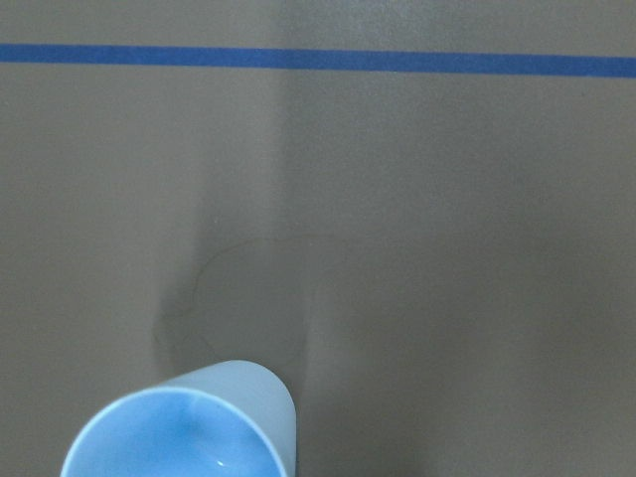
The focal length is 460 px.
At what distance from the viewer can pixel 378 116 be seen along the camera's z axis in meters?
0.227

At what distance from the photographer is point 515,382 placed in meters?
0.218

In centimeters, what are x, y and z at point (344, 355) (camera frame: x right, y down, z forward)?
(1.3, 5.8, 22.6)

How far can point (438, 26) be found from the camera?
0.226m

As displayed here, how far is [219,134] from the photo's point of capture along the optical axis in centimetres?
23.4

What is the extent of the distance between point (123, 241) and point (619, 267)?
0.800 ft

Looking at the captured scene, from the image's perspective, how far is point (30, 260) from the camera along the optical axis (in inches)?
9.47

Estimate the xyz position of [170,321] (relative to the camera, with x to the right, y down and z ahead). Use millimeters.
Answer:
(-75, 43, 233)

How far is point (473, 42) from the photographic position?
0.224 meters

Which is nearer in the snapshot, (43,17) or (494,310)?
(494,310)

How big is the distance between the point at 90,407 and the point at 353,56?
22.4 centimetres

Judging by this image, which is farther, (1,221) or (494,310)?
(1,221)

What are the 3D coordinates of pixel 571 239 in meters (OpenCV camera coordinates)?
(0.121, 0.001, 0.218)

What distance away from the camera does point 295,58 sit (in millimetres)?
232

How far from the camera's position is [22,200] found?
242 mm

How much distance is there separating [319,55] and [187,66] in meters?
0.068

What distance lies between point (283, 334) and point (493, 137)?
0.462 ft

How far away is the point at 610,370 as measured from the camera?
0.706 feet

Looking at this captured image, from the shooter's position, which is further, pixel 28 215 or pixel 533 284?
pixel 28 215

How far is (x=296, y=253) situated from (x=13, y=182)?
0.156 metres

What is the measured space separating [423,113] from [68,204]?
18.8 cm
